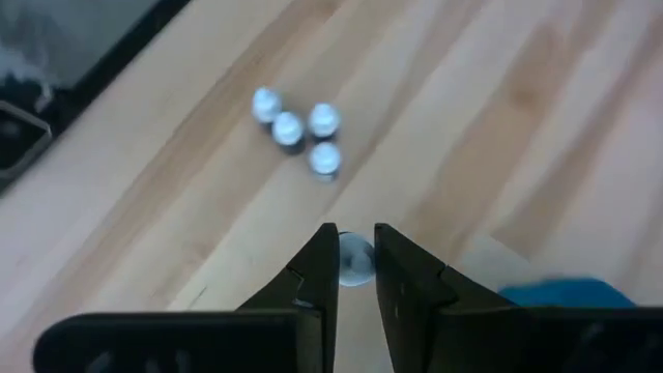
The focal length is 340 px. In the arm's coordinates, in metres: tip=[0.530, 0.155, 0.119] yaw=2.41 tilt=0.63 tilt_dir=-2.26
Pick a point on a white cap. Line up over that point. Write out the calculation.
White cap: at (325, 117)
Spot straight below the gripper: (361, 243)
Gap right in the image: about -0.015 m
Gap up in the image: about 0.079 m
Image right, in the arm's axes = (cos(yaw), sin(yaw)) = (cos(2.41), sin(2.41)) = (-0.744, 0.668)
Image up, in the arm's axes = (-sin(yaw), cos(yaw)) = (-0.668, -0.744)
Move = gap right * image right + gap up * image up = -0.015 * (-0.744, 0.668) + 0.079 * (-0.668, -0.744) = (-0.042, -0.069) m
Goal = tip + move = (0.530, 0.155) + (-0.042, -0.069) = (0.488, 0.086) m
Distance to move = sqrt((-0.042)^2 + (-0.069)^2) = 0.081 m
Lined up before the move (within 0.02 m)? 0.081 >= 0.02, so no
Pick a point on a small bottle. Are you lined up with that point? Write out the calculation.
Small bottle: at (325, 154)
Spot straight below the gripper: (361, 243)
Gap right in the image: about -0.014 m
Gap up in the image: about 0.060 m
Image right, in the arm's axes = (cos(yaw), sin(yaw)) = (cos(2.41), sin(2.41)) = (-0.744, 0.668)
Image up, in the arm's axes = (-sin(yaw), cos(yaw)) = (-0.668, -0.744)
Move = gap right * image right + gap up * image up = -0.014 * (-0.744, 0.668) + 0.060 * (-0.668, -0.744) = (-0.030, -0.054) m
Goal = tip + move = (0.530, 0.155) + (-0.030, -0.054) = (0.500, 0.101) m
Distance to move = sqrt((-0.030)^2 + (-0.054)^2) = 0.062 m
Lined up (within 0.02 m)? 0.062 >= 0.02, so no
